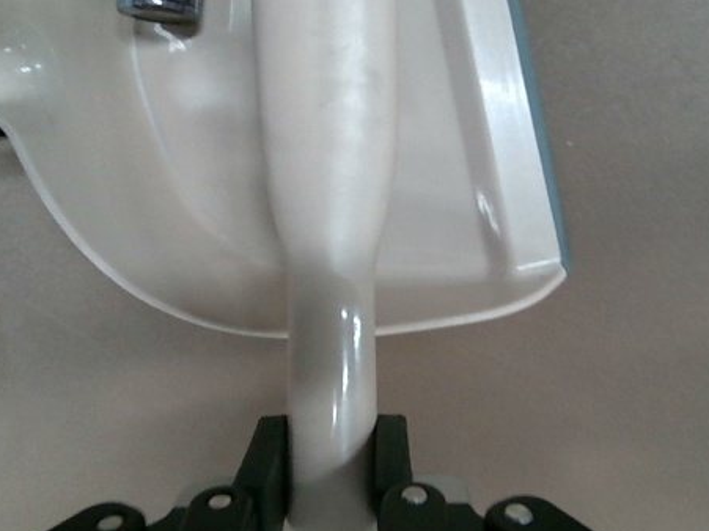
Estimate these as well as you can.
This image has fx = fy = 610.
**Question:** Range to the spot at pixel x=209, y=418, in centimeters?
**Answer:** around 26.6 centimeters

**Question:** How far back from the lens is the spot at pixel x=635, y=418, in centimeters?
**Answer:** around 21.8 centimeters

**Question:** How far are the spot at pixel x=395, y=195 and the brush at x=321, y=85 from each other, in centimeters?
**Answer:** around 8.0 centimeters

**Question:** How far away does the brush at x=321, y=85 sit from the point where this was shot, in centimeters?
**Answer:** around 15.1 centimeters

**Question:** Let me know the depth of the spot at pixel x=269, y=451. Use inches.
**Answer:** around 5.6 inches

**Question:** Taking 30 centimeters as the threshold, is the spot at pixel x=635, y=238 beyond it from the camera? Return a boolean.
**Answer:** false

